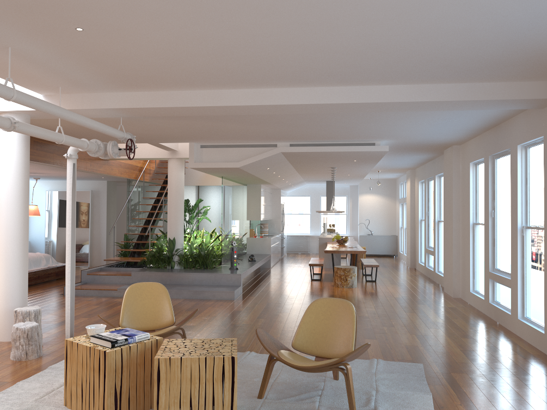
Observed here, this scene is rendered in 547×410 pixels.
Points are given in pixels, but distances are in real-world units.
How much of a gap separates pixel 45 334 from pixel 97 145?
7.77ft

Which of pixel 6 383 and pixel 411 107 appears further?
pixel 411 107

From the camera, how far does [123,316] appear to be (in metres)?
4.82

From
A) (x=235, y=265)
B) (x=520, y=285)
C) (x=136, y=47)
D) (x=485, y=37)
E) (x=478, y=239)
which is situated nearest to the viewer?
(x=485, y=37)

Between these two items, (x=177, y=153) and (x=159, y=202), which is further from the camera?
(x=159, y=202)

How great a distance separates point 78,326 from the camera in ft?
20.4

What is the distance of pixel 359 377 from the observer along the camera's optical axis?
172 inches

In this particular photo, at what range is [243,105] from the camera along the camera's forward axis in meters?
5.13

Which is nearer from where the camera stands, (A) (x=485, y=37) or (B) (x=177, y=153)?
(A) (x=485, y=37)

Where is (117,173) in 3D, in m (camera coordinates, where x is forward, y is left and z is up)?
(10.50, 3.40, 0.68)

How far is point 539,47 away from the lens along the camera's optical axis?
3.80 metres

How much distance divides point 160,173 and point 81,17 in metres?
9.37

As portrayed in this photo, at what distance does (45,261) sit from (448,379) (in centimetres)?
898

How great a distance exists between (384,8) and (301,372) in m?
3.17

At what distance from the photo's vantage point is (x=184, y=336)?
464cm

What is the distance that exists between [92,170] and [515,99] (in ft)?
24.7

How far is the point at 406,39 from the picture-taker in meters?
3.65

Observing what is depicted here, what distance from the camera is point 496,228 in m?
6.92

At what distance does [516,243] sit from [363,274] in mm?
5831

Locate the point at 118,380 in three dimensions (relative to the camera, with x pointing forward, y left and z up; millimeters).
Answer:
(3393, 1088, -1234)

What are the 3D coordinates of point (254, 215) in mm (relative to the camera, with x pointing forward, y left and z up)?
(13166, 519, -297)

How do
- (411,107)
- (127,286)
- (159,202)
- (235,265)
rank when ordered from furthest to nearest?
(159,202) → (235,265) → (127,286) → (411,107)

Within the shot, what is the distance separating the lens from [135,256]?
34.2 feet
